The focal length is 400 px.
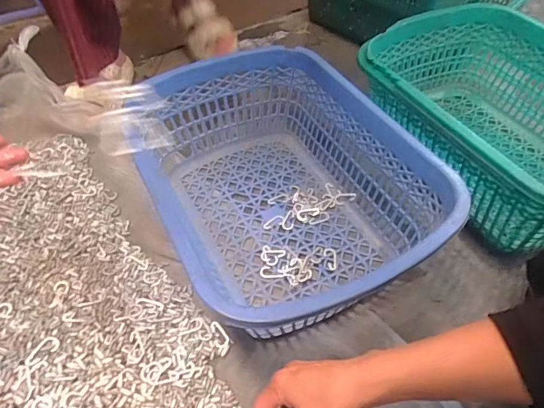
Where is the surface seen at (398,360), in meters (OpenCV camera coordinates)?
(0.101, 0.126, 0.324)

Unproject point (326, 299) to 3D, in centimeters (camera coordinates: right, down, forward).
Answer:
(5.3, 9.2, 39.0)

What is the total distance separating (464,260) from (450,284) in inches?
2.04

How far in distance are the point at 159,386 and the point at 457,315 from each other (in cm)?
39.0

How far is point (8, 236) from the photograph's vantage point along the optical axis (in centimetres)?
60.7

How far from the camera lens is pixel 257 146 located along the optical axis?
75.7cm

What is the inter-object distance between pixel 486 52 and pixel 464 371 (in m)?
0.694

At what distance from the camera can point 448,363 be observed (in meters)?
0.310

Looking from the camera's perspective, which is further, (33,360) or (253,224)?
(253,224)

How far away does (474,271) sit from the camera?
0.591 meters

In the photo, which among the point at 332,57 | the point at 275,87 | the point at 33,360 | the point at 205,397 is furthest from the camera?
the point at 332,57

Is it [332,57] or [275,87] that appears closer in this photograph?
[275,87]

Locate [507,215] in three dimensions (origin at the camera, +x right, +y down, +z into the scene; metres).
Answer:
(0.314, 0.015, 0.539)

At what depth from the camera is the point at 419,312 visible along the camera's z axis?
1.790ft

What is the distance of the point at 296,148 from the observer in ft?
2.483

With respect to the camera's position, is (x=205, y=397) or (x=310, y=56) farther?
(x=310, y=56)

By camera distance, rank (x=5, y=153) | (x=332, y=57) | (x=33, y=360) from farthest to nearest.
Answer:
(x=332, y=57), (x=33, y=360), (x=5, y=153)

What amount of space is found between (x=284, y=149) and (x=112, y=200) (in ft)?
1.040

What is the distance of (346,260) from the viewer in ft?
1.966

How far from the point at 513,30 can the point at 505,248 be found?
0.413 m

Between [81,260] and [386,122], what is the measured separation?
1.528ft

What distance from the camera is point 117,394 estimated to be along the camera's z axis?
43.5cm

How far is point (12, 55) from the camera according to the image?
80.7 cm
